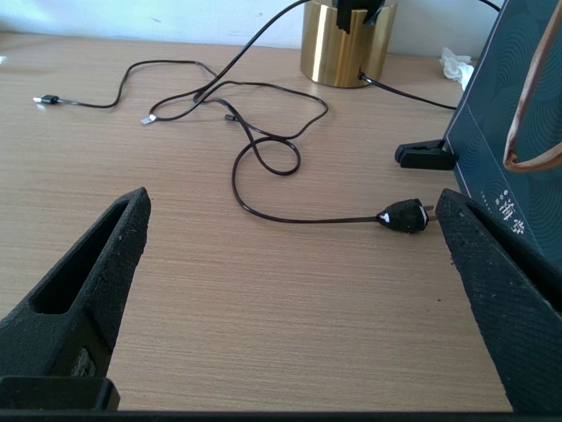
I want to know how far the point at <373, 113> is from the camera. 0.514 m
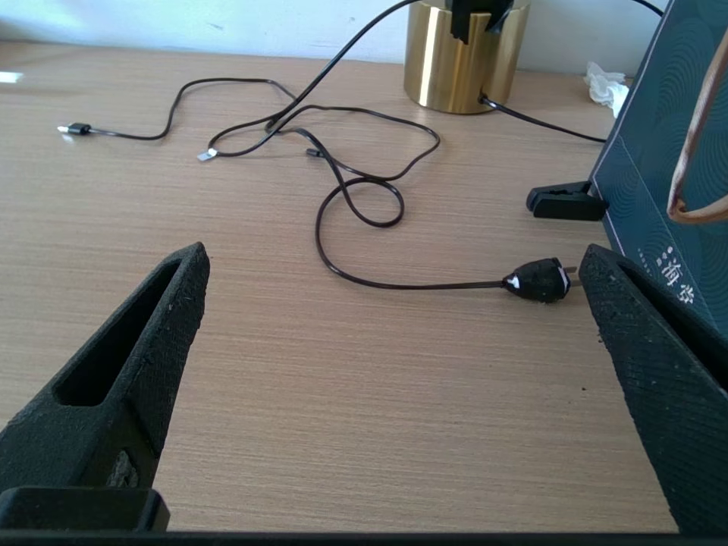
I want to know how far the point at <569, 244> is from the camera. 0.413 m
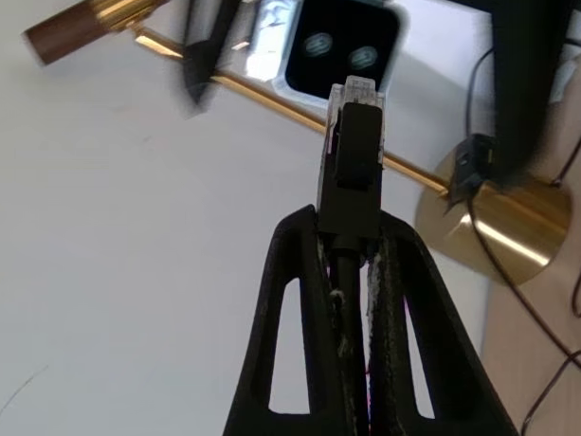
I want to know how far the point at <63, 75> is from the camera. 0.583 m
